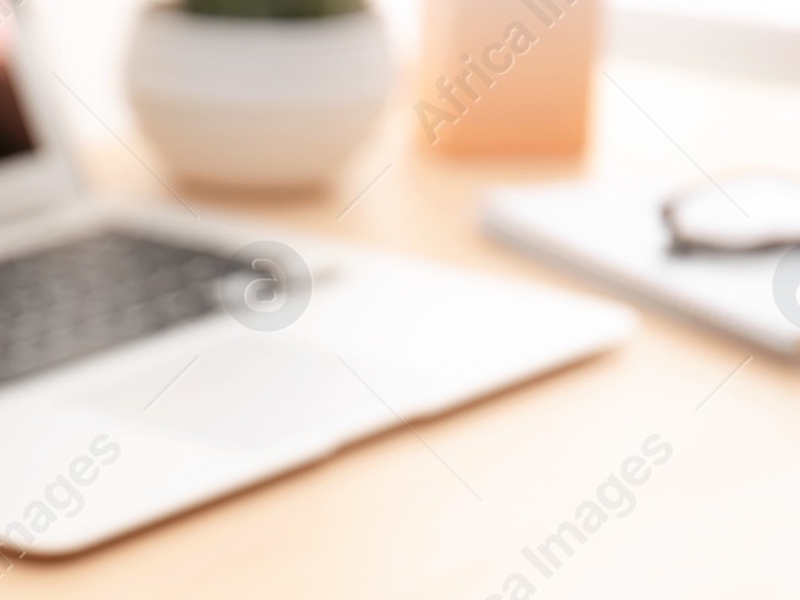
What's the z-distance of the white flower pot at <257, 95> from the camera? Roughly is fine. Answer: About 1.11 meters from the camera.
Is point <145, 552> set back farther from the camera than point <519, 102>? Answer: no
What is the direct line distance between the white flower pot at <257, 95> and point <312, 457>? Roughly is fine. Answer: I'd say 0.28 meters.
